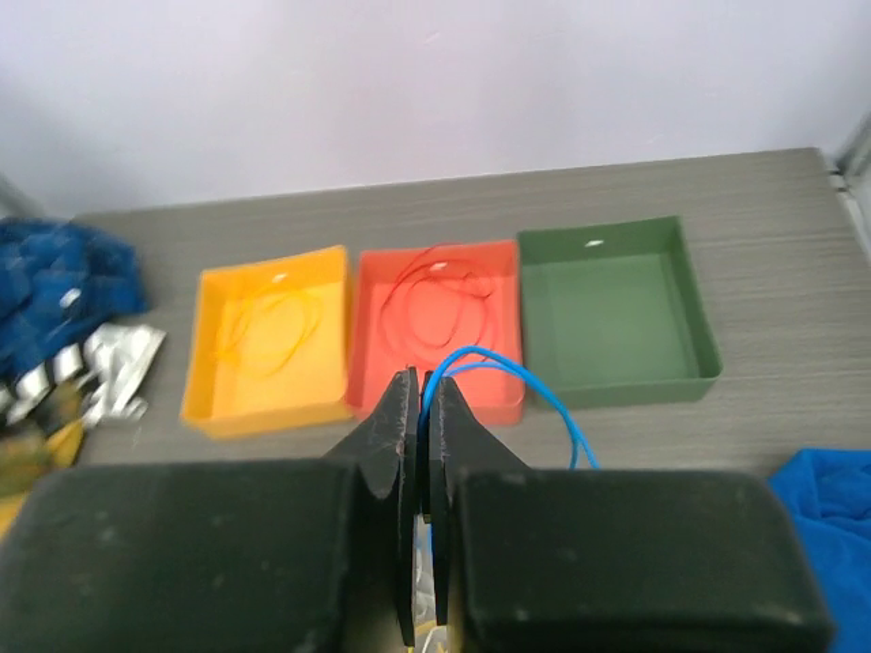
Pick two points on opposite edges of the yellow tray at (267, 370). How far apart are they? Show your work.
True size ≈ 20.6 cm
Opposite edges: (266, 261), (266, 430)
Size in pixels = 430 - 261 = 169 px
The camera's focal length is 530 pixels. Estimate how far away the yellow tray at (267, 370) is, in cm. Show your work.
Distance = focal length · true size / size in pixels = 530 · 20.6 / 169 = 64.6 cm
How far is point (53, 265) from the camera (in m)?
0.655
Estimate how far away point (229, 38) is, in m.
0.587
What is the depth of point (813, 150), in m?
0.687
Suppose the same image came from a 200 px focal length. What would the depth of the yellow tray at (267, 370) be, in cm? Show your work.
Distance = focal length · true size / size in pixels = 200 · 20.6 / 169 = 24.4 cm
